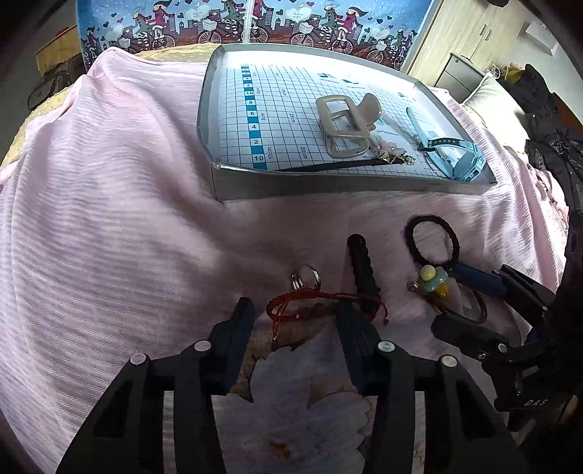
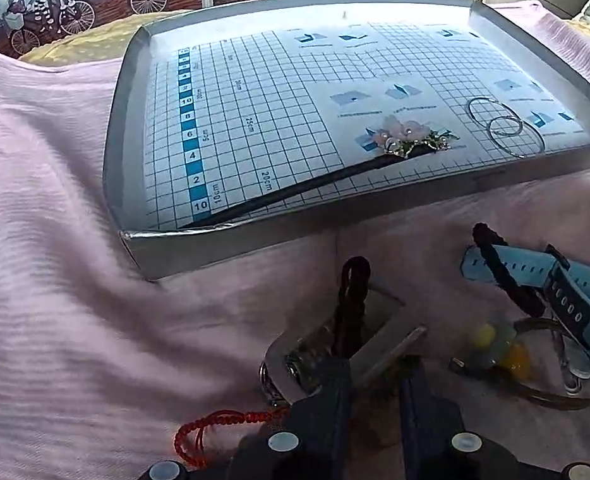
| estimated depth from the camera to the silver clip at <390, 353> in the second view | 119mm |
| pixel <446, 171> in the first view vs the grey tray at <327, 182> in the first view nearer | The grey tray at <327, 182> in the first view |
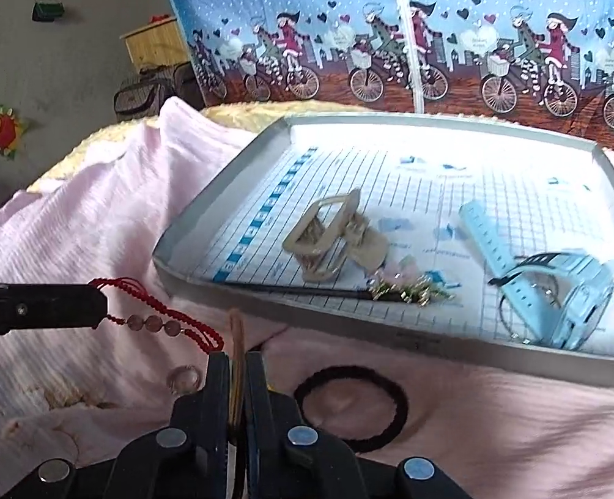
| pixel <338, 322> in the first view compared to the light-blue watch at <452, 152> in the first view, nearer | Pixel <338, 322> in the first view |
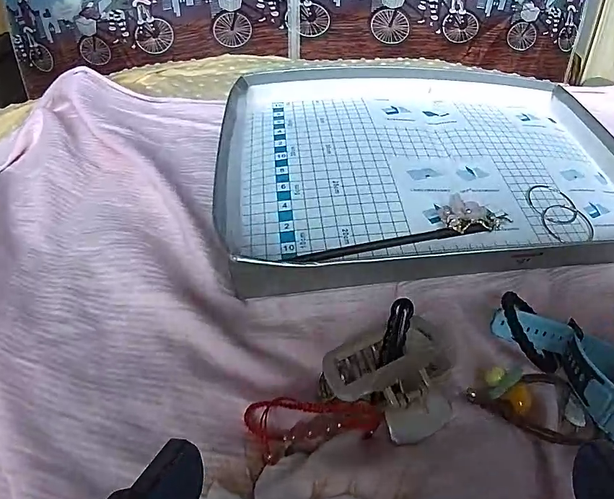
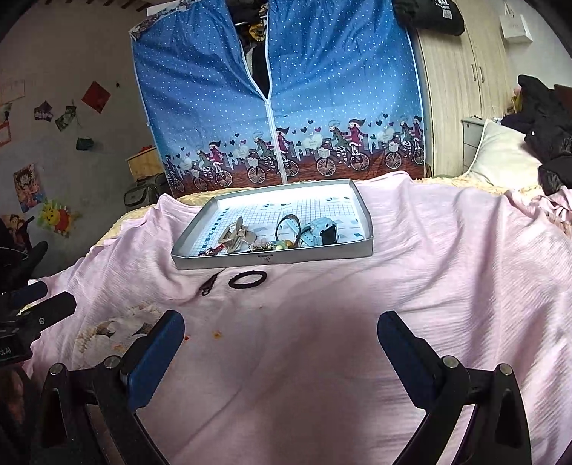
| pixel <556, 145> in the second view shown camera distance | 232mm |
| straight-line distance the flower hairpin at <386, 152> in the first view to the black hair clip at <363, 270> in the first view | 115mm |
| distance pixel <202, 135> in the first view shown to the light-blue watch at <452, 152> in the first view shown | 319mm |
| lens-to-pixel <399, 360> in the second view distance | 121mm |
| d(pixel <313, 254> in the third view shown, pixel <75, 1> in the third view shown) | 2487mm |
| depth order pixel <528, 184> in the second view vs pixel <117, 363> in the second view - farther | Pixel <528, 184> in the second view |
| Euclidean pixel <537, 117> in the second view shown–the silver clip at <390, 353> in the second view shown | 246mm |
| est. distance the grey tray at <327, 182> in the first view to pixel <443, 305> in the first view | 117mm |
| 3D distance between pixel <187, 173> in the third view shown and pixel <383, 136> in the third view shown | 205mm |
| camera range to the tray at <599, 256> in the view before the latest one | 262mm |
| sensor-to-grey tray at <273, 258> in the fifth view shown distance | 349mm |
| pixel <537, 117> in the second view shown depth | 251mm |
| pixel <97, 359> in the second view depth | 141mm |
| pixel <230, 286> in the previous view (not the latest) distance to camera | 260mm |
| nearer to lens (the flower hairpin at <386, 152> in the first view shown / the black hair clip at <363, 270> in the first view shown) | The black hair clip |
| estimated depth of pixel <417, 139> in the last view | 997mm |
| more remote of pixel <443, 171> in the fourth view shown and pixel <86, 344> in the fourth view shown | Pixel <443, 171> in the fourth view shown |
